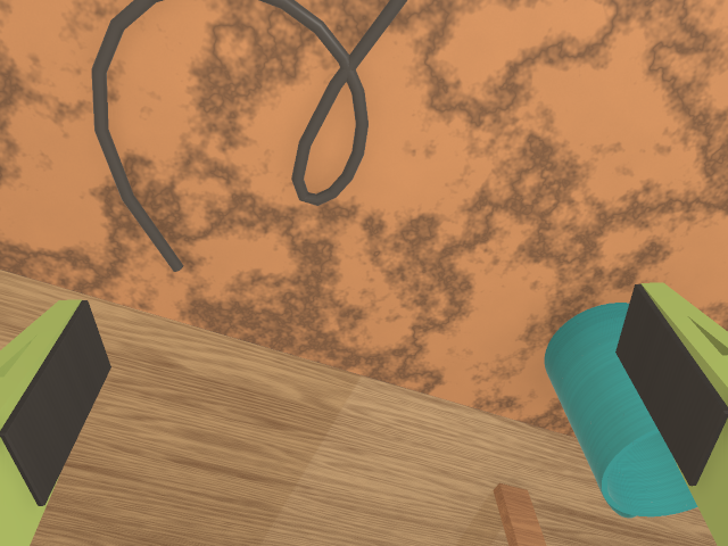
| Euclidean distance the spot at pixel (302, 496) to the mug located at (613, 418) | 1.71 m |
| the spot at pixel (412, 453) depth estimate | 1.78 m |
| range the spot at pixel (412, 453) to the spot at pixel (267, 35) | 1.66 m |
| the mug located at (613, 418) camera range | 0.31 m |
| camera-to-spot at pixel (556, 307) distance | 0.36 m |
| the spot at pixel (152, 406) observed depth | 1.61 m |
